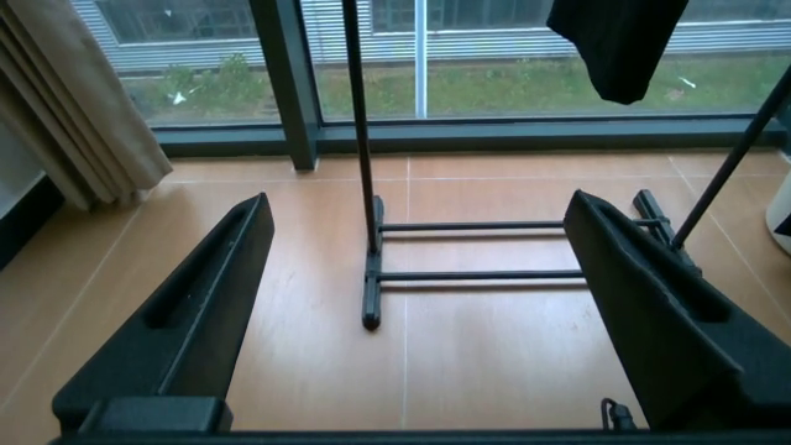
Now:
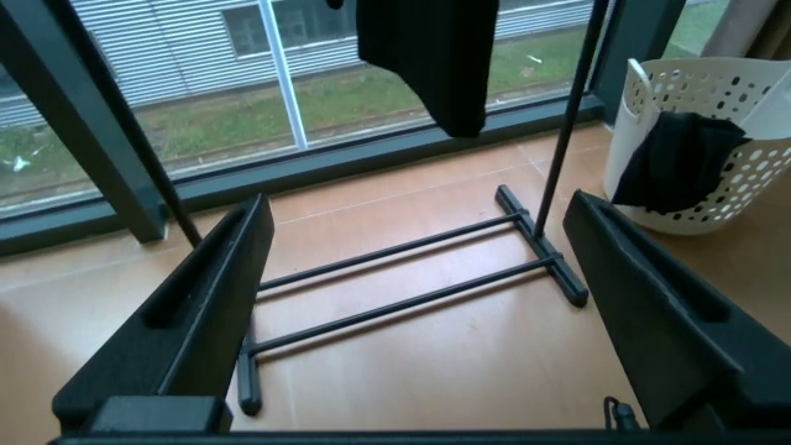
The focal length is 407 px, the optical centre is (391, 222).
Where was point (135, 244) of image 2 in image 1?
[291, 169]
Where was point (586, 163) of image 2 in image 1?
[747, 189]
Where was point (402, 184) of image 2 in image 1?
[537, 169]
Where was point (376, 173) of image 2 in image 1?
[512, 154]
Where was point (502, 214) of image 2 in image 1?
[638, 217]
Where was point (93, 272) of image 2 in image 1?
[254, 184]
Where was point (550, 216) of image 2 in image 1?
[694, 231]
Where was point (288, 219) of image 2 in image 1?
[422, 176]
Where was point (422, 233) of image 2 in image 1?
[550, 216]
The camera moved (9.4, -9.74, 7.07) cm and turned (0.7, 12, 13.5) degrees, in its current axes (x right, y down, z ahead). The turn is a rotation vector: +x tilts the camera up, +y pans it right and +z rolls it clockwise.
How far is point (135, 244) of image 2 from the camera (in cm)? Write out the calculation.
Same point in image 1: (291, 169)
Lens distortion: small
Corrected for the turn = (291, 169) rotated by (-0.7, -12, -13.5) degrees = (185, 207)
Parallax in x = 185 - 135 = 50 px
Pixels from centre = 185 - 391 = -206 px
Depth = (focal length * move right - pixels from centre * move ahead) / parallax = (407 * 9.4 - (-206) * 7.07) / 50 = (3825.8 - (-1456.42)) / 50 = 5282.22 / 50 = 105.6 cm
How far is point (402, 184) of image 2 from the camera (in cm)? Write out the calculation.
Same point in image 1: (537, 169)
Lens distortion: small
Corrected for the turn = (537, 169) rotated by (-0.7, -12, -13.5) degrees = (432, 155)
Parallax in x = 432 - 402 = 30 px
Pixels from centre = 432 - 391 = 41 px
Depth = (focal length * move right - pixels from centre * move ahead) / parallax = (407 * 9.4 - 41 * 7.07) / 30 = (3825.8 - 289.87) / 30 = 3535.93 / 30 = 117.9 cm
